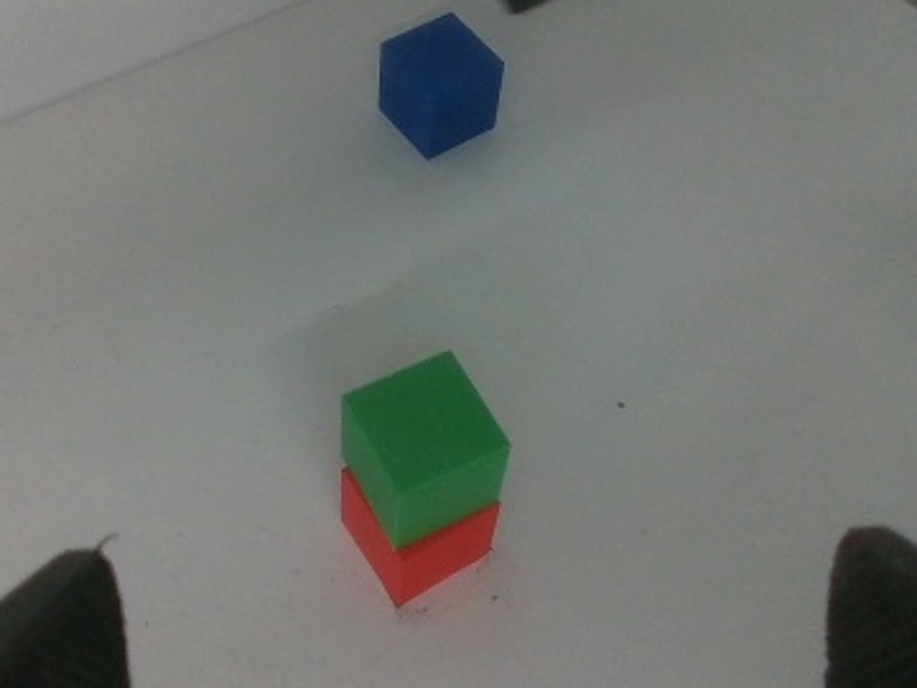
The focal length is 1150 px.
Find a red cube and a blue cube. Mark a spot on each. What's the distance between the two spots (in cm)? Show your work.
Red cube: pixel (429, 561), depth ≈ 48.8 cm
Blue cube: pixel (439, 85), depth ≈ 62.8 cm
Difference in the image plane ≈ 23.2 cm
Depth difference = 62.8 - 48.8 = 14.0 cm
Total distance = √(difference in the image plane² + depth difference²) = √(23.2² + 14.0²) = 27.1 cm
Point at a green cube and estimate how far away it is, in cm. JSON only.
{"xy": [426, 437], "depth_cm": 43.8}
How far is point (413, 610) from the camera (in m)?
0.512
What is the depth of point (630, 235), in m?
0.638
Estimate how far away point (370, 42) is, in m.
0.721
